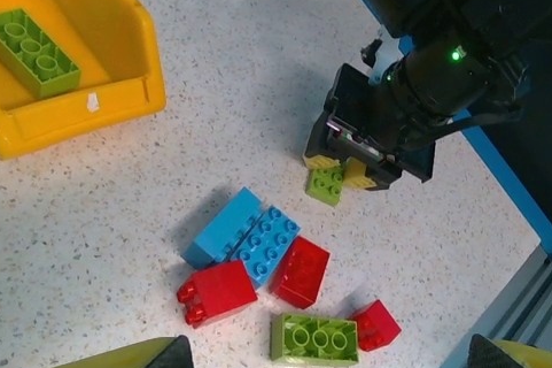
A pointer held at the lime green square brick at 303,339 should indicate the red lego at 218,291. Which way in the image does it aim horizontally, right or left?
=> left
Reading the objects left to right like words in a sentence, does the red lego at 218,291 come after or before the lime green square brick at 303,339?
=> before
